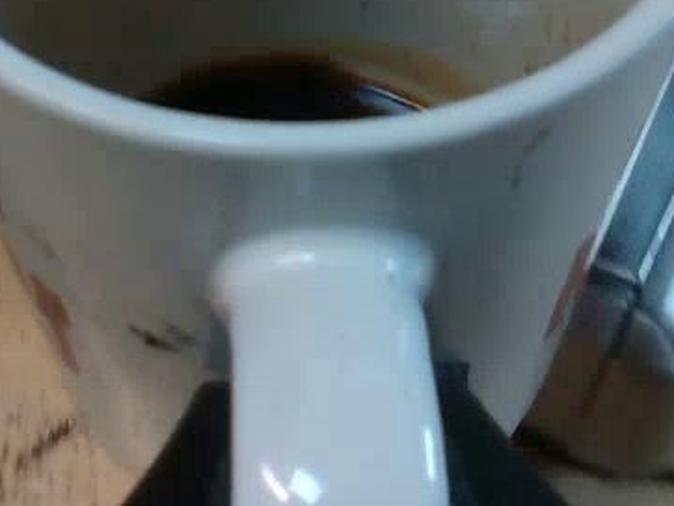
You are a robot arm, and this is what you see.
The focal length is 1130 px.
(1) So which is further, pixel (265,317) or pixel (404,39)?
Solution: pixel (404,39)
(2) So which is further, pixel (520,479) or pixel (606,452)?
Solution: pixel (606,452)
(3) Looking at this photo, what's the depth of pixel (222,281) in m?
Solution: 0.099 m
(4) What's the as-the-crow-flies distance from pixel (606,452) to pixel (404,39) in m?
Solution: 0.144 m
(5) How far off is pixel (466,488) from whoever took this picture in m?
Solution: 0.086 m
